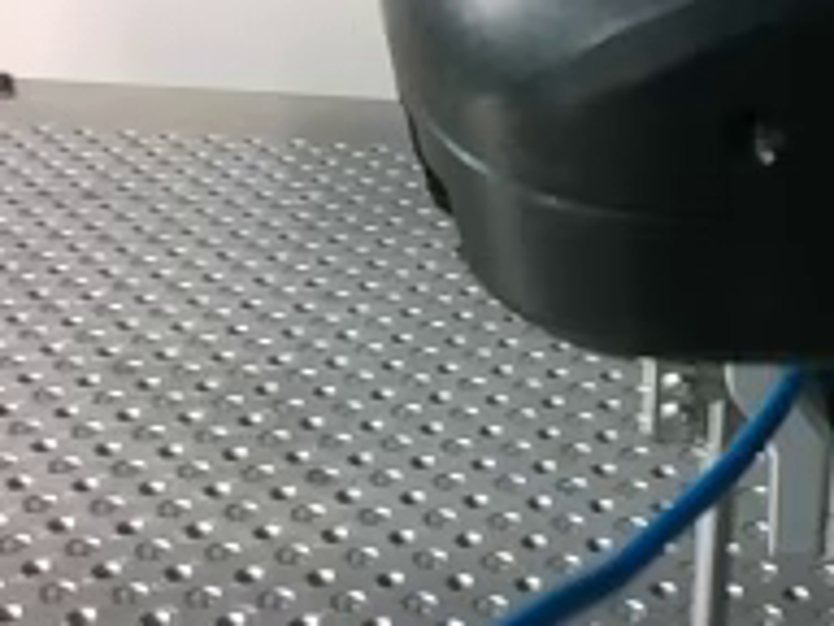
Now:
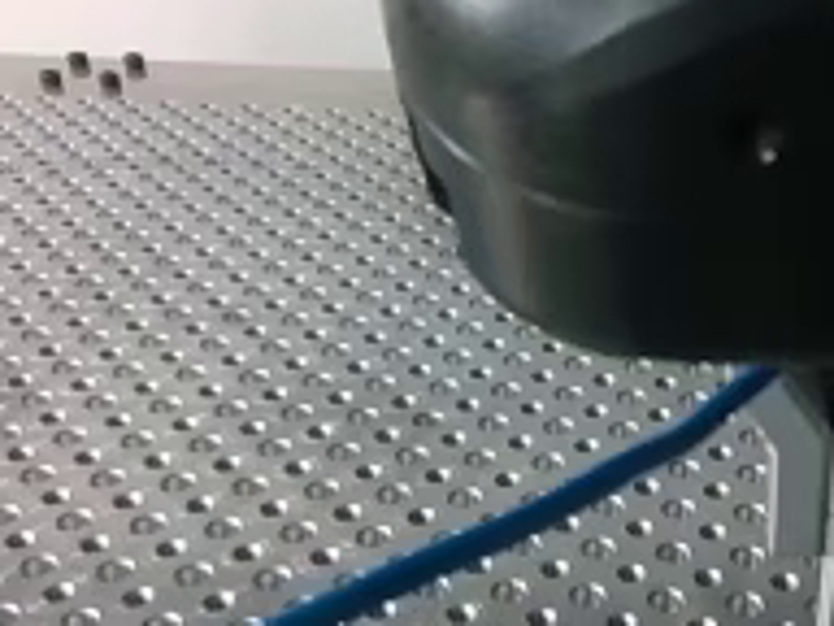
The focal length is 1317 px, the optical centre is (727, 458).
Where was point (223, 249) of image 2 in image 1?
[108, 294]
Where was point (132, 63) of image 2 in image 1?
[1, 82]
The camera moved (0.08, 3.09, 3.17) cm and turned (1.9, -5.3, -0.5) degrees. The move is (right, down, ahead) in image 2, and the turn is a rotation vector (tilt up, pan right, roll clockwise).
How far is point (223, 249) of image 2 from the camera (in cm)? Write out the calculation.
Same point in image 1: (108, 294)
Lens distortion: small
With the camera's turn undone = (108, 294) rotated by (-1.9, 5.3, 0.5) degrees = (254, 339)
Shift in y = 339 − 249 = 90 px
Pixels from centre = 339 − 458 = -119 px
Depth = (focal length × move down − pixels from centre × move ahead) ÷ shift = (1317 × 3.09 − (-119) × 3.17) ÷ 90 = (4069.53 − (-377.23)) ÷ 90 = 4446.76 ÷ 90 = 49.4 cm
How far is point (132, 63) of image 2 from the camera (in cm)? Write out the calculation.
Same point in image 1: (1, 82)
Lens distortion: small
With the camera's turn undone = (1, 82) rotated by (-1.9, 5.3, 0.5) degrees = (161, 139)
Shift in y = 139 − 63 = 76 px
Pixels from centre = 139 − 458 = -319 px
Depth = (focal length × move down − pixels from centre × move ahead) ÷ shift = (1317 × 3.09 − (-319) × 3.17) ÷ 76 = (4069.53 − (-1011.23)) ÷ 76 = 5080.76 ÷ 76 = 66.9 cm
